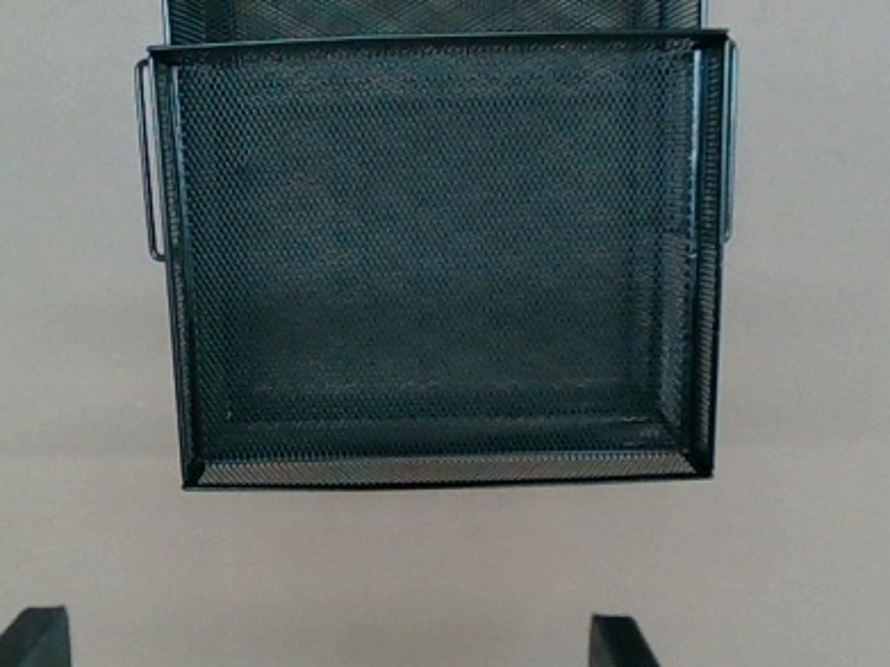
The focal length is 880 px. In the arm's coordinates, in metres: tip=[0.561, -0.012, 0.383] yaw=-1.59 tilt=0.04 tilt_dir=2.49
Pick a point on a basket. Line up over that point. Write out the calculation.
Basket: pixel (406, 126)
Spot straight below the gripper: (384, 317)
Offset right in the image: about 0.015 m
Offset up in the image: about 0.115 m
Image right, in the arm's axes = (cos(yaw), sin(yaw)) = (cos(-1.59), sin(-1.59)) = (-0.019, -1.000)
Image up, in the arm's axes = (-sin(yaw), cos(yaw)) = (1.000, -0.019)
Move = offset right * image right + offset up * image up = 0.015 * (-0.019, -1.000) + 0.115 * (1.000, -0.019) = (0.115, -0.017) m
Target = tip + move = (0.561, -0.012) + (0.115, -0.017) = (0.676, -0.029) m
Distance to move = sqrt(0.115^2 + (-0.017)^2) = 0.116 m
Lined up before moving (within 0.02 m)? 0.116 >= 0.02, so no
